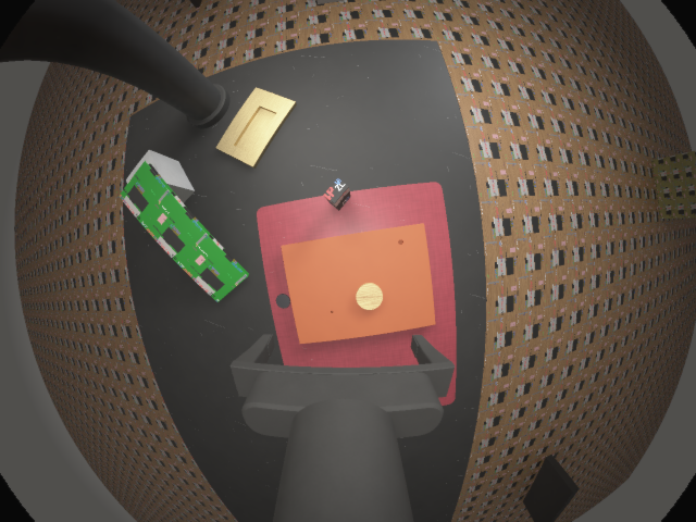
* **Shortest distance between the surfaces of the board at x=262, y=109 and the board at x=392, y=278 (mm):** 137
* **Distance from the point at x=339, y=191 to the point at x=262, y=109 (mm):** 232
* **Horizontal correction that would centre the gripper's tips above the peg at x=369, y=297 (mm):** 27
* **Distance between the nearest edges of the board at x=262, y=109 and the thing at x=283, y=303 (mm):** 207
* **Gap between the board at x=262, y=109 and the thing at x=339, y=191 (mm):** 139
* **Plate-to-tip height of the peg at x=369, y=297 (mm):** 10
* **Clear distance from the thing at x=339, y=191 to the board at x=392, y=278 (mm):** 37
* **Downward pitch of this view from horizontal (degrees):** 85
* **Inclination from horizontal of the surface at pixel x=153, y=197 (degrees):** 25
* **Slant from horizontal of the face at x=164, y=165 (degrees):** 90
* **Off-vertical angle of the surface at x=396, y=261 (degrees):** 90
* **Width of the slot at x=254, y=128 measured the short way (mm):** 39
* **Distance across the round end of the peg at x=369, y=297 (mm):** 38
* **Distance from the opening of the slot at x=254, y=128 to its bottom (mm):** 8
